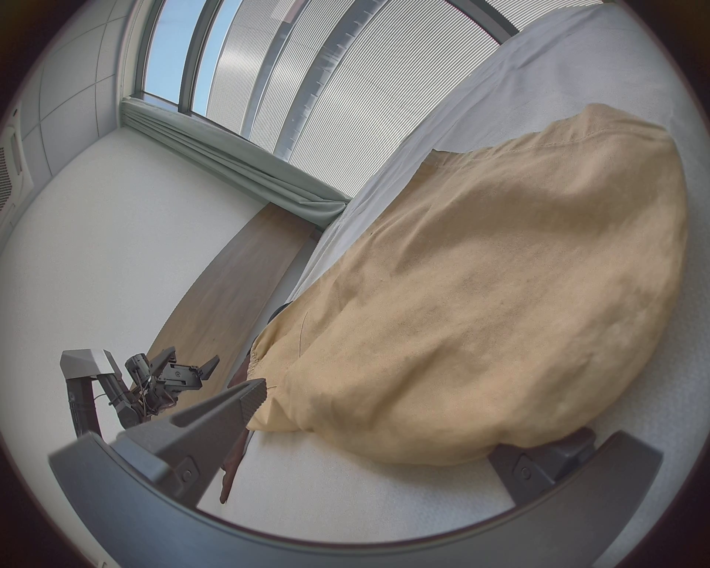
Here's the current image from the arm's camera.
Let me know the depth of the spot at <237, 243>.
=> About 40.3 inches.
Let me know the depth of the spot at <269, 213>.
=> About 47.7 inches.
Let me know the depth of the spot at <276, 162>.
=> About 39.8 inches.
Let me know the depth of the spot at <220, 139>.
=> About 35.2 inches.
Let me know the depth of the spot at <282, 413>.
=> About 5.7 inches.
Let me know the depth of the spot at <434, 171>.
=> About 7.3 inches.
